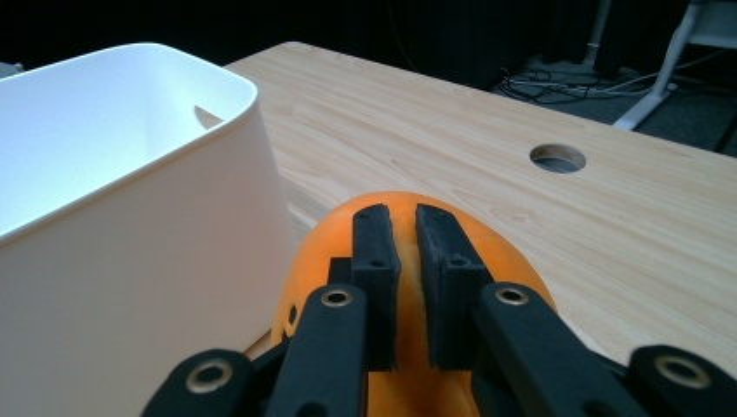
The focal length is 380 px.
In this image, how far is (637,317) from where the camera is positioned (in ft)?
0.765

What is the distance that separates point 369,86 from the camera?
515mm

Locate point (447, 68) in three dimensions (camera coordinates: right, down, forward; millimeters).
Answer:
(353, -617, 1645)

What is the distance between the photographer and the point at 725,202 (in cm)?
29.6

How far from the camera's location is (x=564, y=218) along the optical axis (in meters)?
0.299

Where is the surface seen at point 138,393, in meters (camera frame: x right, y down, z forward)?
(-0.113, 0.091, 0.185)

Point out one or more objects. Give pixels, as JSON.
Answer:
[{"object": "ball", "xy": [513, 259]}]

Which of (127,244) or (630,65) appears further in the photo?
(630,65)

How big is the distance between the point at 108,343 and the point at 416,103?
397 mm

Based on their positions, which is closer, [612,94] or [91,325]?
[91,325]

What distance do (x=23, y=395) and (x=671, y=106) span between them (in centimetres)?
204.6

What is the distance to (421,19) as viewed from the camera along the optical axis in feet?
5.116

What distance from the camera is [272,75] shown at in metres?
0.577

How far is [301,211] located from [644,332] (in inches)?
10.28

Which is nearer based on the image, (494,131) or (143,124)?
(143,124)

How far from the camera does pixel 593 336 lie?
22.7cm

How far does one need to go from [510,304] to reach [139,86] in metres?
0.297

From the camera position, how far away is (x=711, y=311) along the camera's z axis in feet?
0.760
